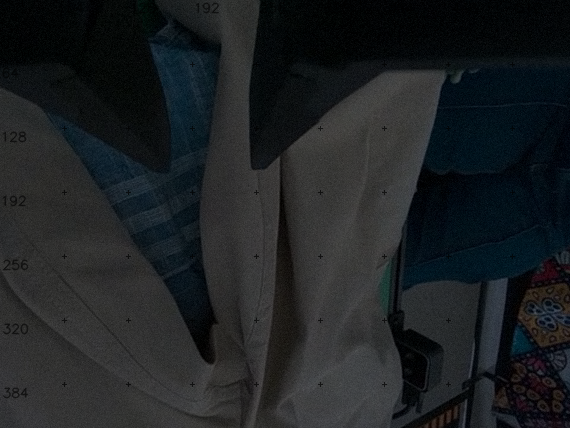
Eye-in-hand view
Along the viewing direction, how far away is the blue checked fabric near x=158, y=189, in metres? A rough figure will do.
0.19
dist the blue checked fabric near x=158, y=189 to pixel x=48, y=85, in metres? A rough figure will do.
0.13
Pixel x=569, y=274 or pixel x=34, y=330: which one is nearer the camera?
pixel x=34, y=330
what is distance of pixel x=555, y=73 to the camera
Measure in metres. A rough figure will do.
0.61
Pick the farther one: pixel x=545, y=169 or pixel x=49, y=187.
pixel x=545, y=169
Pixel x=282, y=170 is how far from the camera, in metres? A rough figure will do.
0.21
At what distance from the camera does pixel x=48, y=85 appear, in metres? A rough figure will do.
0.06
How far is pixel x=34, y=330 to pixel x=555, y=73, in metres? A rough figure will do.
0.73
